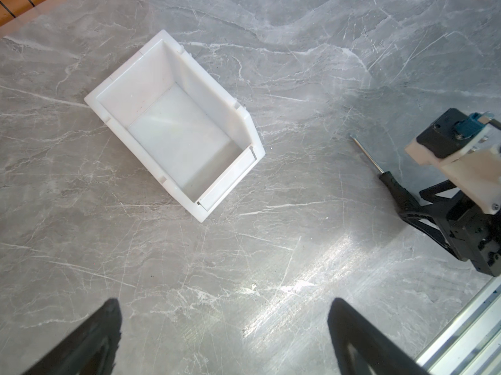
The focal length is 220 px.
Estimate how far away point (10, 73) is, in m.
0.325
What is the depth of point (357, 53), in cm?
34.8
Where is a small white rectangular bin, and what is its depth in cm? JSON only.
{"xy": [179, 122], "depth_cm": 31.9}
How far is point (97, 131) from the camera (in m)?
0.316
